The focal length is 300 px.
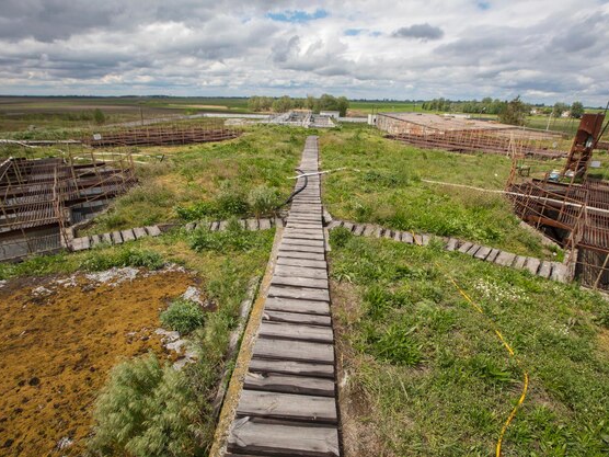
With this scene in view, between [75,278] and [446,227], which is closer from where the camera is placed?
[75,278]

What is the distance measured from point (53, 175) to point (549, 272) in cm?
2414

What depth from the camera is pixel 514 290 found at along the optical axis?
701cm

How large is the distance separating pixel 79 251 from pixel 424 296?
986 cm

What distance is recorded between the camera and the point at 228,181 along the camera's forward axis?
13.0m

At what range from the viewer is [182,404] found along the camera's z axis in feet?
11.9

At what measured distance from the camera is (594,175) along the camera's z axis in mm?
22457

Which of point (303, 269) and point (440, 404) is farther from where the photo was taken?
point (303, 269)

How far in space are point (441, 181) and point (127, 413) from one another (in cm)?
1765

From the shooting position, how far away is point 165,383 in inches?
146

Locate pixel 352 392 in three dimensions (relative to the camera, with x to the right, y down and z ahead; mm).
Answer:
(685, 2369, 4277)

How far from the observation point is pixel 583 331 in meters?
5.93

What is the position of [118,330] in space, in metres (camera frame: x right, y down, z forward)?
(-3.51, 1.93, 5.54)

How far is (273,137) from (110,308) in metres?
25.9

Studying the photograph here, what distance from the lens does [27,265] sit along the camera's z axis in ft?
25.6

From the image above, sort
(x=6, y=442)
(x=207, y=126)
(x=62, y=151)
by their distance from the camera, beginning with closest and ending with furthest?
(x=6, y=442) → (x=62, y=151) → (x=207, y=126)

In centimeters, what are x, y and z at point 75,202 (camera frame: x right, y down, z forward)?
(-1160, -133, 1478)

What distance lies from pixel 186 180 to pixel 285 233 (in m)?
8.34

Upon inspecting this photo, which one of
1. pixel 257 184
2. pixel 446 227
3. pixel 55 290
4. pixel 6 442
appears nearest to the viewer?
pixel 6 442

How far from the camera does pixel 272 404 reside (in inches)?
153

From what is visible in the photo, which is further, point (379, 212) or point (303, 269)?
point (379, 212)

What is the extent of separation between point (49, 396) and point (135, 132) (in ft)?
120

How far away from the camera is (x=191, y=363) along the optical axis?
4.84 m
